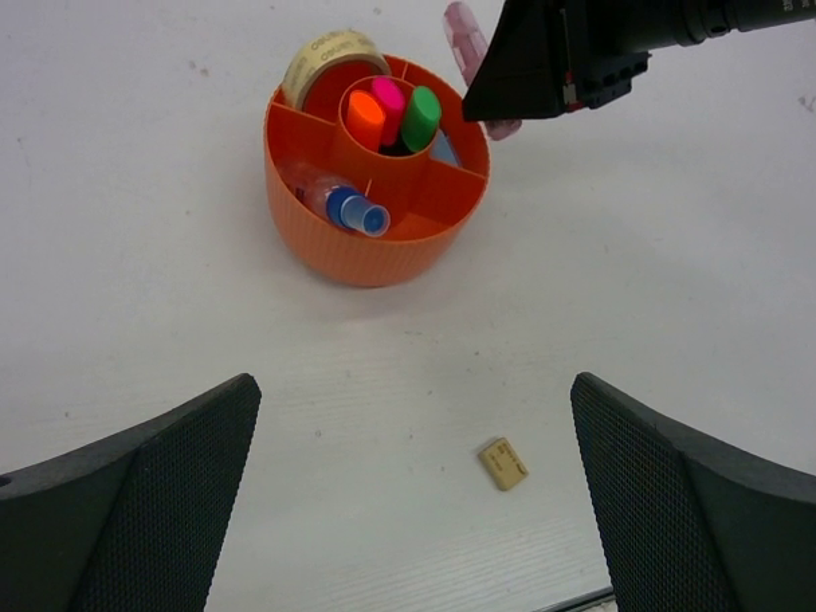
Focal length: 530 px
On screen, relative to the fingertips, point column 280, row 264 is higher.
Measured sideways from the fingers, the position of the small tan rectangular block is 53 millimeters to the right.
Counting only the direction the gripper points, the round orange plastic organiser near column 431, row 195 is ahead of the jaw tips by 237 millimeters.
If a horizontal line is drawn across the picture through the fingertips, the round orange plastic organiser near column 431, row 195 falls above it.
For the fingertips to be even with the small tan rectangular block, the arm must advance 99 millimeters.
